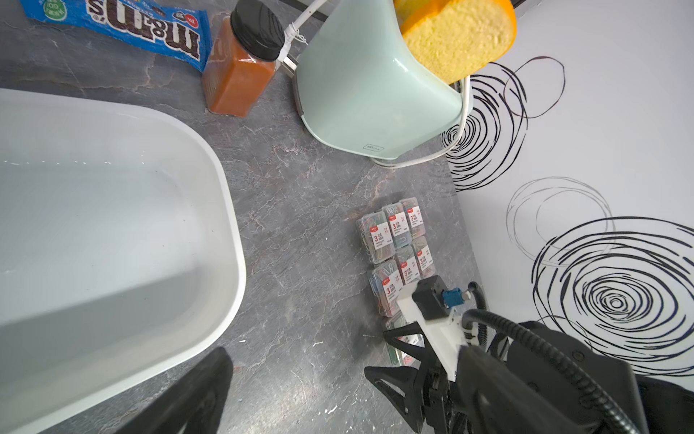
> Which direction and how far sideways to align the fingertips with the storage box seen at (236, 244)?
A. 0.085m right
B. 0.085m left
B
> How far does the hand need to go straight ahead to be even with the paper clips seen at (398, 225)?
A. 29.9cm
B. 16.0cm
A
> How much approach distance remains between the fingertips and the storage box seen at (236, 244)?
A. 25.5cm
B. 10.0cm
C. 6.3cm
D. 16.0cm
B
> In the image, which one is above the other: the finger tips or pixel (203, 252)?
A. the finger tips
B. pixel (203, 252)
B
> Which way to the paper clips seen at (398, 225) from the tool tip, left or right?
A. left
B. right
B
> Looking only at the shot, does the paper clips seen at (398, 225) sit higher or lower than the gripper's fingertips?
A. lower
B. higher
B
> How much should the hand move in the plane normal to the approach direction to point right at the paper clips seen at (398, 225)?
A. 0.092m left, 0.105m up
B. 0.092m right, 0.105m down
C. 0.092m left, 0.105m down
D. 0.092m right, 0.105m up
B
